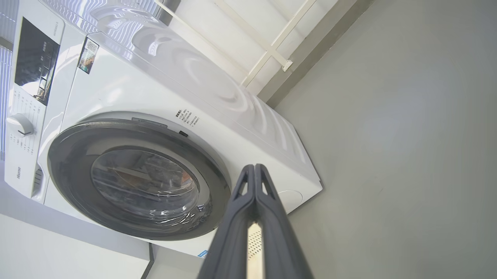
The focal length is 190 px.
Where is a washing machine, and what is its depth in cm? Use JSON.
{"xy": [138, 130], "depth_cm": 36.9}
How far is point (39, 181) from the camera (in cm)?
47.4
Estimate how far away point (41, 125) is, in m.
0.40
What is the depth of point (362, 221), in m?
0.43
